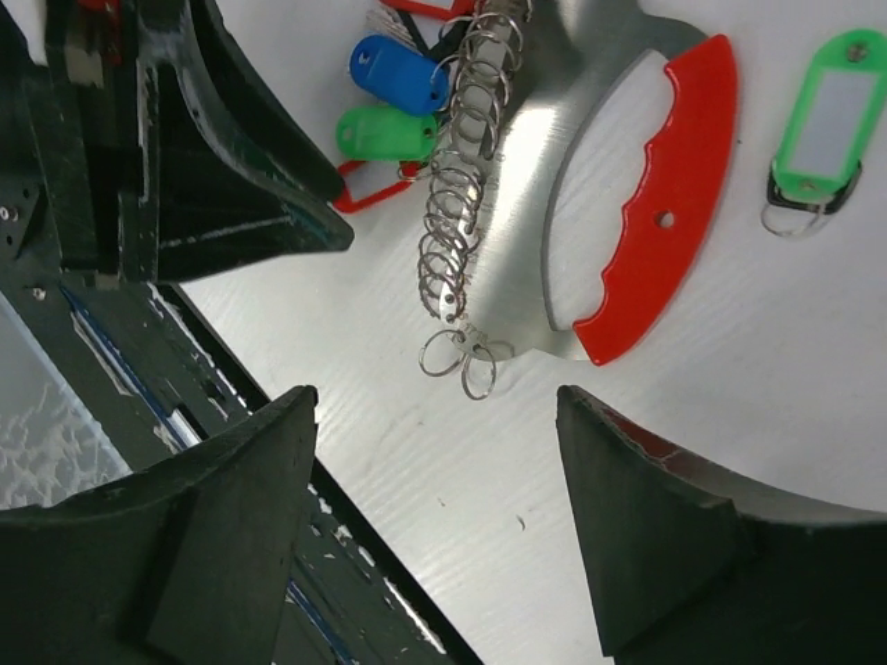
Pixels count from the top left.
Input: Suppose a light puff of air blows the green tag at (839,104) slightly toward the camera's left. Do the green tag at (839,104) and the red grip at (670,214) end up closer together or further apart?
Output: Closer together.
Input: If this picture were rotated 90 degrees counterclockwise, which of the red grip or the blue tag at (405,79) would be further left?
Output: The blue tag.
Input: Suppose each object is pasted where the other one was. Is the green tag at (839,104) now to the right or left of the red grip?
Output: Left.
